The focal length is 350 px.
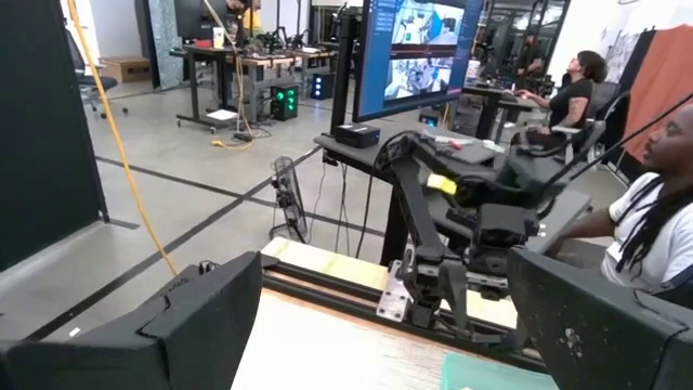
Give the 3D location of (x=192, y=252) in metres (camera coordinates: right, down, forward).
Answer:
(-0.972, 0.337, 2.161)

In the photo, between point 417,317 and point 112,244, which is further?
point 112,244

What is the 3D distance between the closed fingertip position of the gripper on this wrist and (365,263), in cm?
73.5

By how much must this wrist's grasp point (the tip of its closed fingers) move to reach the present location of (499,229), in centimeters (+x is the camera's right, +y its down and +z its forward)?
(15.0, 1.4, 26.2)

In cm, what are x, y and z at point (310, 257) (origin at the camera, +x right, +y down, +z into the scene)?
(-9.2, 13.9, 82.8)

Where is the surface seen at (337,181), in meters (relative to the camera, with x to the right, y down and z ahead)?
(-0.116, -0.165, 3.405)

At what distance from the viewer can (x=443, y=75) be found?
1.322 m

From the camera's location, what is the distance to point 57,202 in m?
2.006

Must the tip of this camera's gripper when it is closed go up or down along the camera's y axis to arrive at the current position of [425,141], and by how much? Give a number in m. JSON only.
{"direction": "up", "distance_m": 0.120}

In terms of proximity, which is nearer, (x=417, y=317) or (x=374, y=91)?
(x=417, y=317)

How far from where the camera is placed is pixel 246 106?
182.51 inches

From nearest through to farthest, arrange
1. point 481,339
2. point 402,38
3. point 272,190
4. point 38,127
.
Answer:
point 481,339 < point 402,38 < point 38,127 < point 272,190

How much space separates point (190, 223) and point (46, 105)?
103.1cm

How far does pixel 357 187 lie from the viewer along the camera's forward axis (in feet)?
10.855

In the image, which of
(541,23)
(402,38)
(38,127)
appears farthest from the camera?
(541,23)

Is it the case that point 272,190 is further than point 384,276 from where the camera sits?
Yes

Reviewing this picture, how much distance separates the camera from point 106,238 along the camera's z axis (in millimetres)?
2180

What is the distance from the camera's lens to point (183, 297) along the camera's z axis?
74 mm

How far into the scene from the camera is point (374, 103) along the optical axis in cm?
107.1

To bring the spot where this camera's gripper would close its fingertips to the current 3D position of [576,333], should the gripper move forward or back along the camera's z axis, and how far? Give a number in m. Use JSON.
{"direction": "back", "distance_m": 0.031}

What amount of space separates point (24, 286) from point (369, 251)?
190.1cm

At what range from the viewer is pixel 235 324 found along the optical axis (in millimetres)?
88

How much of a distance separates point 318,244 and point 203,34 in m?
3.112

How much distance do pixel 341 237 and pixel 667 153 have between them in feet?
6.116

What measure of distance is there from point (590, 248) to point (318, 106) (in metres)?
5.035

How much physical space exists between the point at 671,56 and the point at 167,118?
5674 mm

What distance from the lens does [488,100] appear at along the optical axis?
2732 mm
